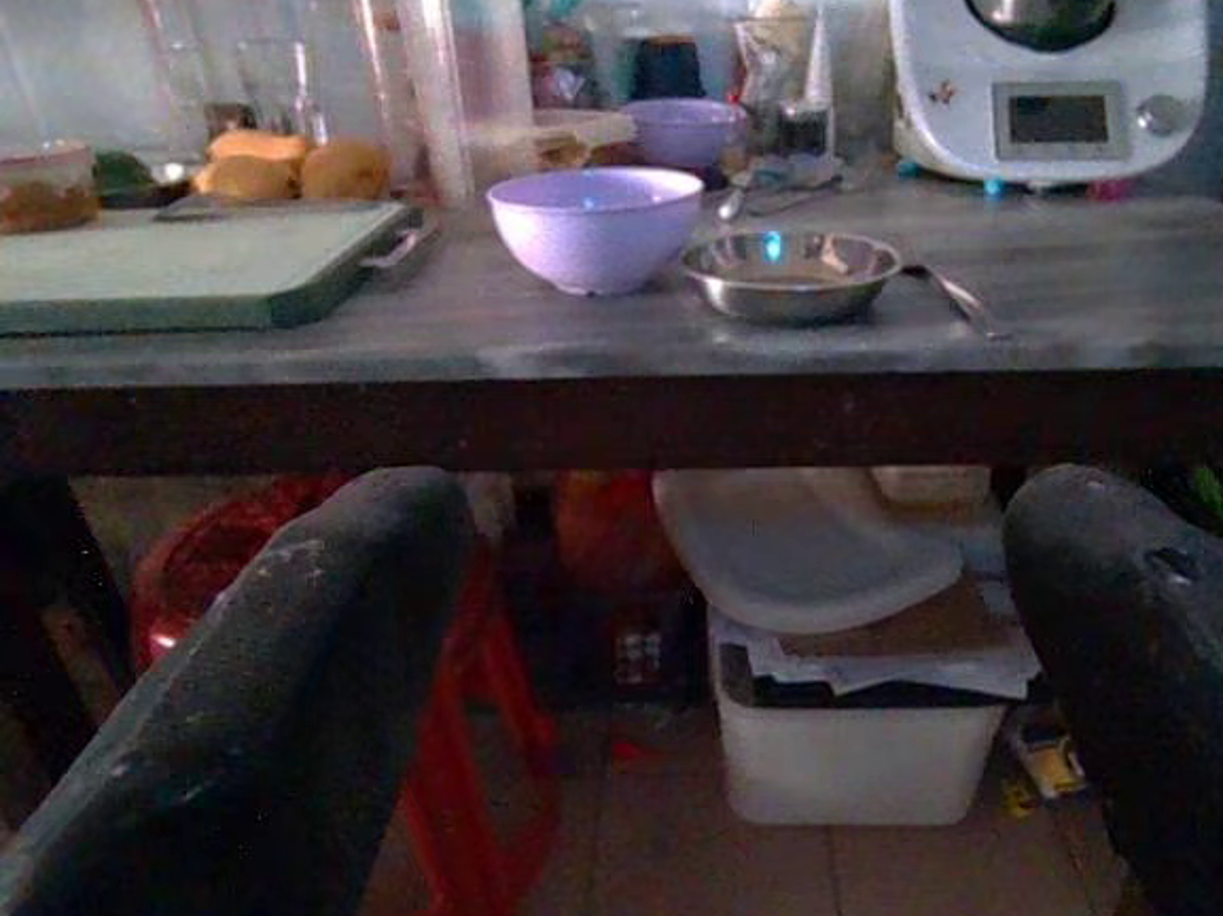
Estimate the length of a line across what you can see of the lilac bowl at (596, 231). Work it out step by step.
Actual span ≈ 12.1 cm
Opposite edges: (497, 231), (694, 231)
Span in pixels = 694 − 497 = 197 px
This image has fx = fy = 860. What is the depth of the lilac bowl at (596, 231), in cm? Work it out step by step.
Depth = focal length × actual span / span in pixels = 860 × 12.1 / 197 = 52.8 cm
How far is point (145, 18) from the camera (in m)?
0.935
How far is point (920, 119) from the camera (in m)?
0.788
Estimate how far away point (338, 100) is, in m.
0.894
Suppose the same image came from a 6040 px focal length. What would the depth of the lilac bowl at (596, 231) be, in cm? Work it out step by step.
Depth = focal length × actual span / span in pixels = 6040 × 12.1 / 197 = 371.0 cm
